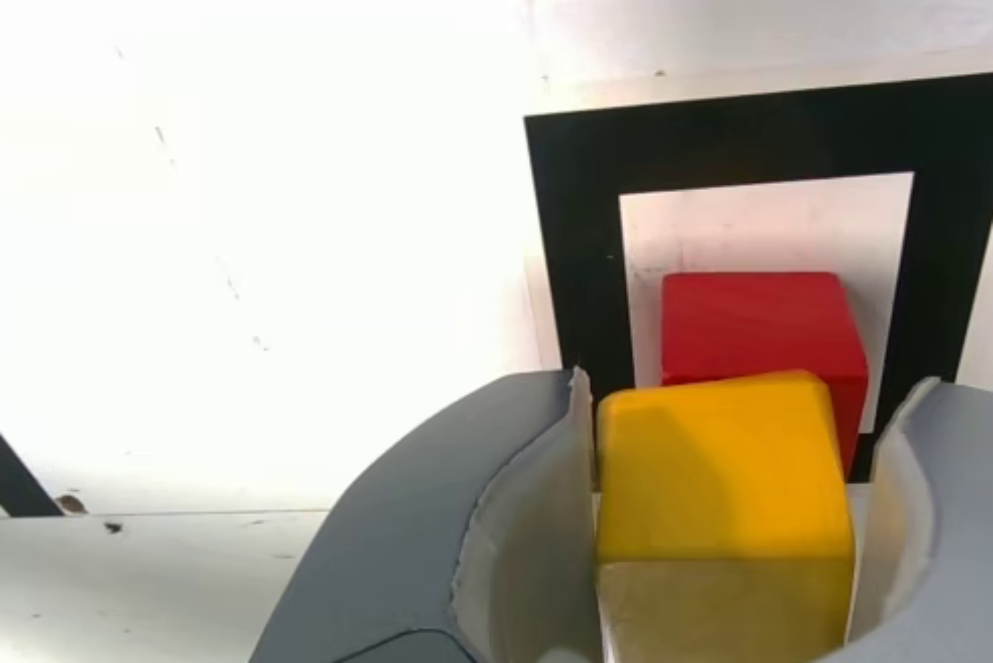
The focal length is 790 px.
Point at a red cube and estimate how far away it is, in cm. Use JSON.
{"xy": [764, 339], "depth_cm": 15.7}
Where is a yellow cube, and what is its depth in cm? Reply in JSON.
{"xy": [724, 510], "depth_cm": 11.8}
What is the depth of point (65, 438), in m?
0.23
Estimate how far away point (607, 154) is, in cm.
16.4
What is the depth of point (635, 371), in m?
0.20
